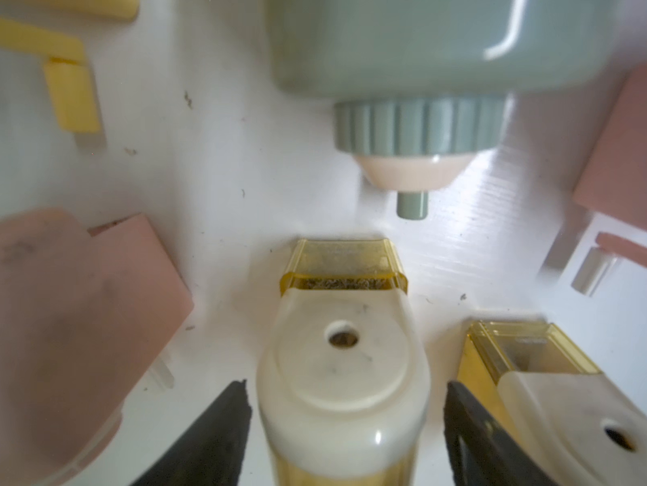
depth reading for the point at [502, 279] (cm) = 13
distance camera to the point at [566, 182] (cm) = 11
3D dist the point at [204, 213] to the point at [197, 383] (cm) = 10
depth order the point at [197, 383] vs the point at [204, 213] - farther = point at [197, 383]
the point at [332, 249] to the point at [230, 387] dist (cm) = 6
